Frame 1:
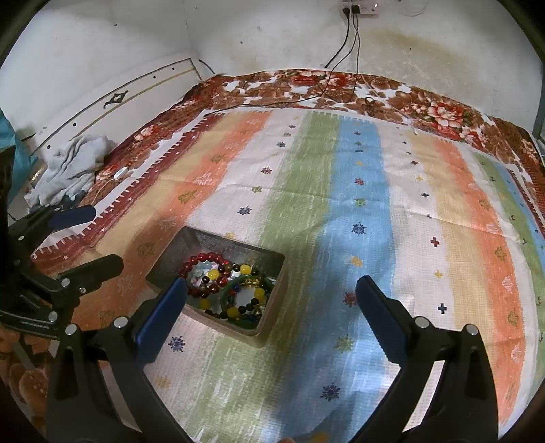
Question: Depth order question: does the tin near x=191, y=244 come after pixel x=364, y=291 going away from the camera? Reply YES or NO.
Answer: YES

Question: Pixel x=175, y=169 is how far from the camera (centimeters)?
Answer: 47.4

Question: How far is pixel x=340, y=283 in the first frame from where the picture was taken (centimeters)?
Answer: 24.8

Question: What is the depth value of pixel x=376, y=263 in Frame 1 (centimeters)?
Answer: 25.9

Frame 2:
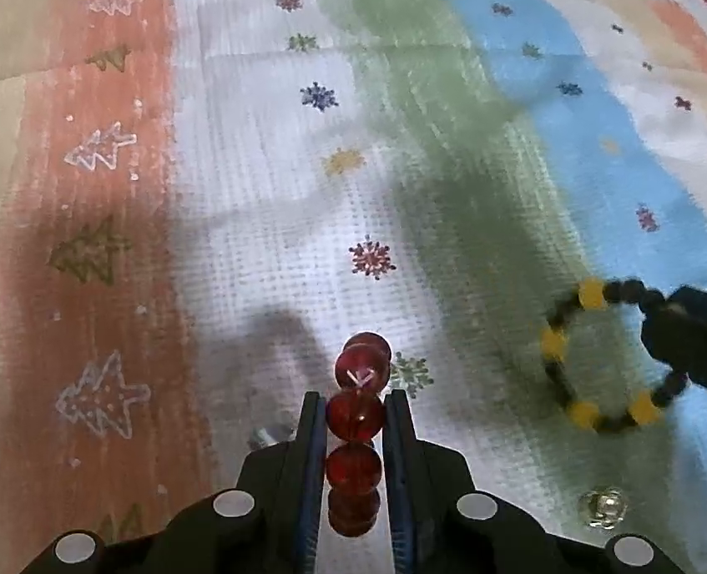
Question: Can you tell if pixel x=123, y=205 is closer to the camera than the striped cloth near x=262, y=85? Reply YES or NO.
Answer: YES

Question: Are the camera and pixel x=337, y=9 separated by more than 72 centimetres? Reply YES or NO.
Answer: NO

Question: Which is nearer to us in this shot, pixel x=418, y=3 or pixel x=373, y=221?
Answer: pixel x=373, y=221

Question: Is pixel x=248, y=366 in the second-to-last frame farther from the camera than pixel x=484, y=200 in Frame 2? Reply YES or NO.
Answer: NO

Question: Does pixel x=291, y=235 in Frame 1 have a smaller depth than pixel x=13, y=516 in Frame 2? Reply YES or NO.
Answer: NO

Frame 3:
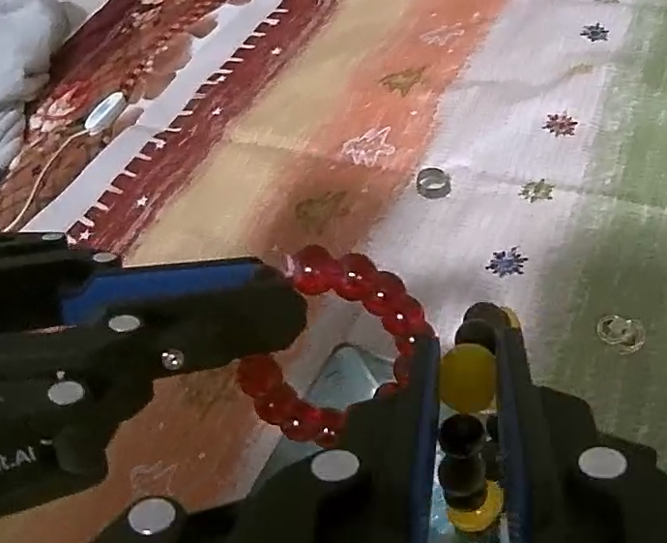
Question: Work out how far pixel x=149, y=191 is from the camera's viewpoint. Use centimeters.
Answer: 47.9

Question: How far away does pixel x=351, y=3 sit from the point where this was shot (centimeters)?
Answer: 55.7

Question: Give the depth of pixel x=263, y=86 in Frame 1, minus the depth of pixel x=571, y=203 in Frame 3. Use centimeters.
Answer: 48.8

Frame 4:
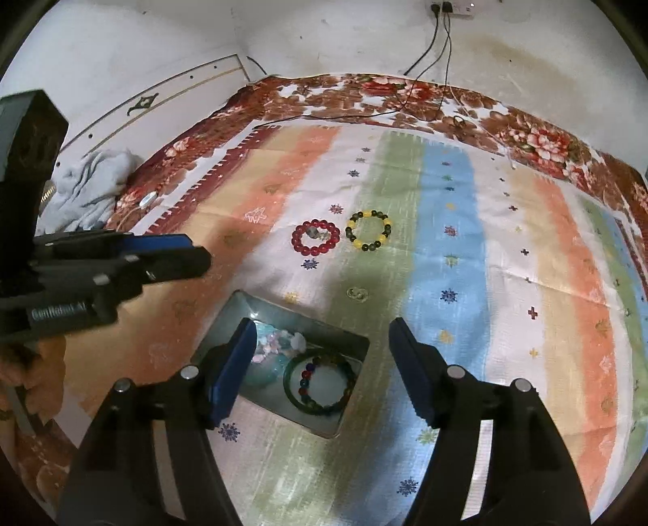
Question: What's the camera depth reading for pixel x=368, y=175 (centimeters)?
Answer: 46.2

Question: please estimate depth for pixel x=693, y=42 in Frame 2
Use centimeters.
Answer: 47.3

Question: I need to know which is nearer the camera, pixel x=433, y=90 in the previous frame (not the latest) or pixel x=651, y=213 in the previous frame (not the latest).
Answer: pixel x=651, y=213 in the previous frame (not the latest)

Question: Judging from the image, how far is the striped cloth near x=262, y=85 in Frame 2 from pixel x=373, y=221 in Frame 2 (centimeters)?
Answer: 11.5

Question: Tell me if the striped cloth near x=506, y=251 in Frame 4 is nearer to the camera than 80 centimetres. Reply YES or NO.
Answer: YES

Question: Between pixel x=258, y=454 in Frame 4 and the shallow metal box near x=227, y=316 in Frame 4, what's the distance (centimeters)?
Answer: 14.6

